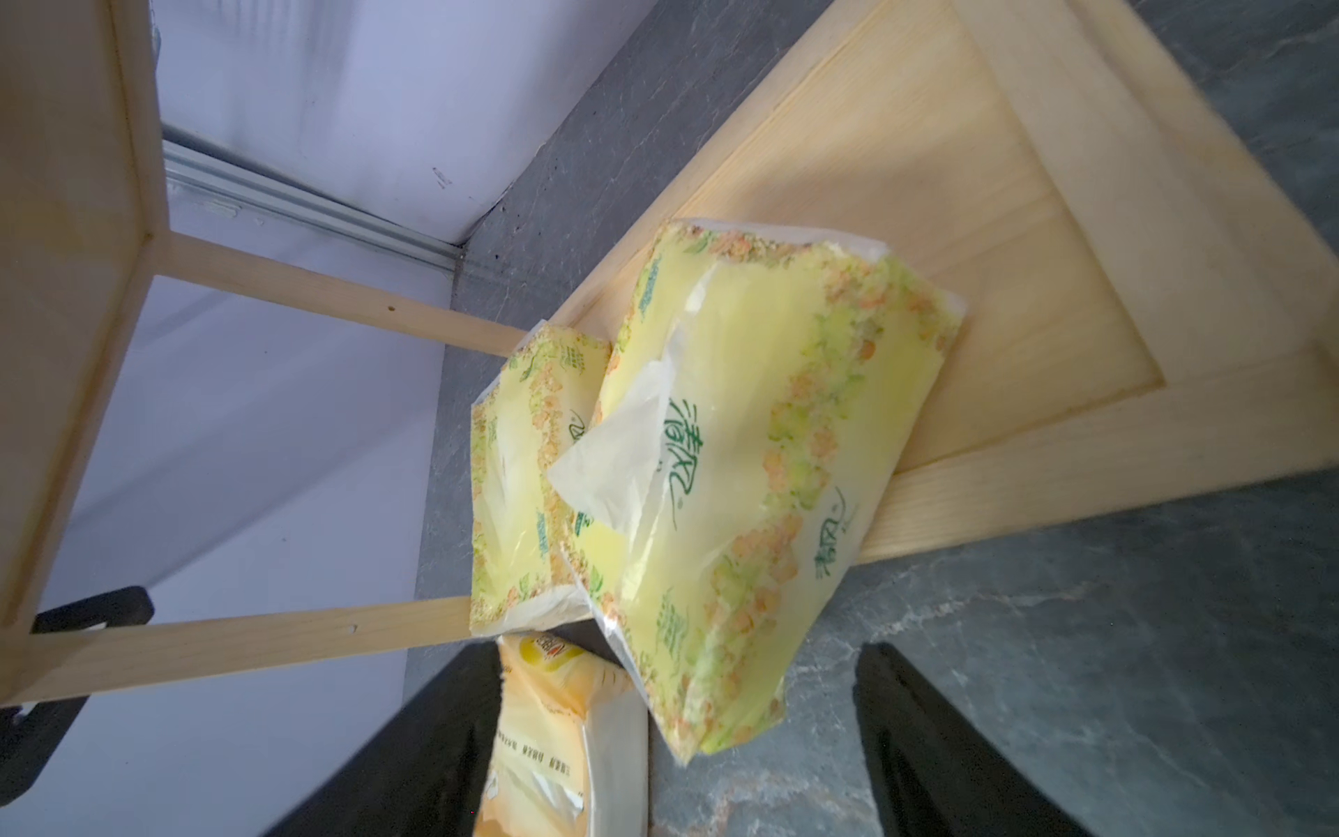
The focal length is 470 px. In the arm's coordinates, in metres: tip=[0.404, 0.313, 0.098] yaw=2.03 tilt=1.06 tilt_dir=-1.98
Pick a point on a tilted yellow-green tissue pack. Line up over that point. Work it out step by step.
Tilted yellow-green tissue pack: at (761, 448)
Where the gripper would land: (877, 630)
Error right in the picture ≈ 0.010 m, after correcting for the viewing angle (in raw pixels, the point is left of the landing spot)
Error up in the picture ≈ 0.044 m
Picture right, in the arm's axes = (cos(yaw), sin(yaw)) = (cos(2.03), sin(2.03)) = (-0.443, 0.896)
Picture up, in the arm's axes = (-sin(yaw), cos(yaw)) = (-0.896, -0.443)
Move = error right × picture right + error up × picture up = 0.010 × (-0.443, 0.896) + 0.044 × (-0.896, -0.443) = (-0.044, -0.011) m
Target = tip + move = (0.404, 0.313) + (-0.044, -0.011) = (0.360, 0.302) m
Distance to move = √((-0.044)² + (-0.011)²) = 0.045 m
Lined up before moving (within 0.02 m)? 0.045 ≥ 0.02, so no
